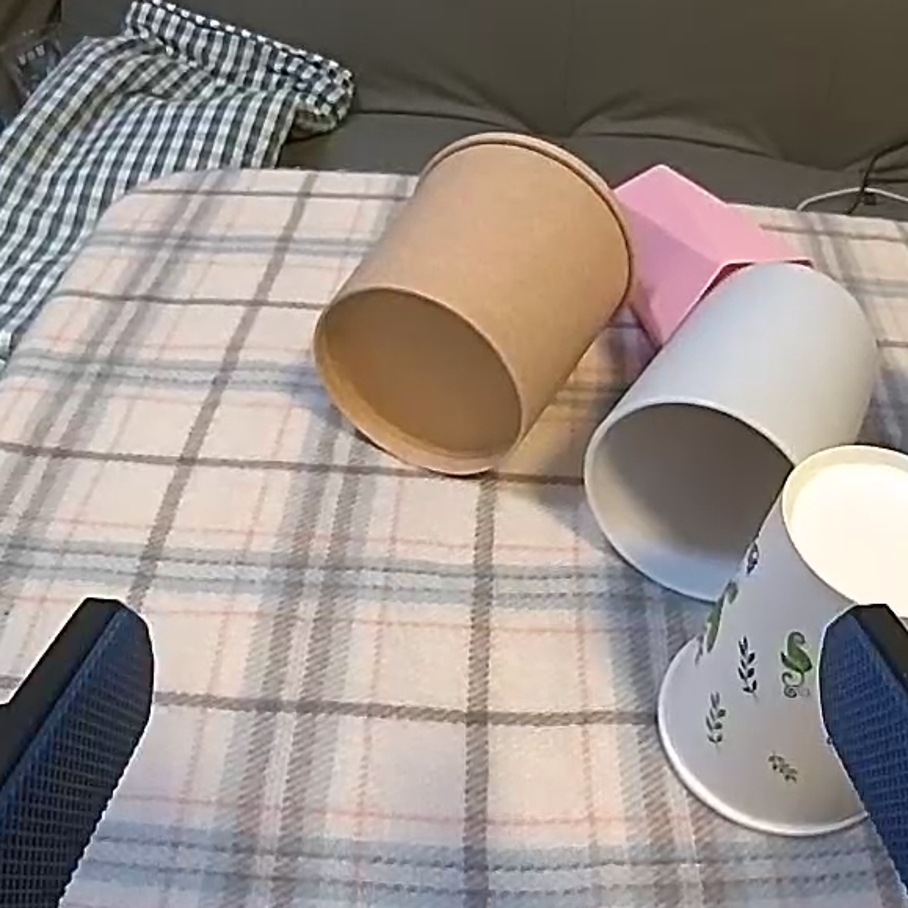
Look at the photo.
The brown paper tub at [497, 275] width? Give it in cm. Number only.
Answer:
7.0
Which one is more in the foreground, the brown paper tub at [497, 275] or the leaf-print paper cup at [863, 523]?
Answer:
leaf-print paper cup
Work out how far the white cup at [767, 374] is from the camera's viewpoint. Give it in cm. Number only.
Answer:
26.1
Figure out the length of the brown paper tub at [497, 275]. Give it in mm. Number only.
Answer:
116
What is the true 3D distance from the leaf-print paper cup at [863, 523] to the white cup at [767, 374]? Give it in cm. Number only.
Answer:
6.9
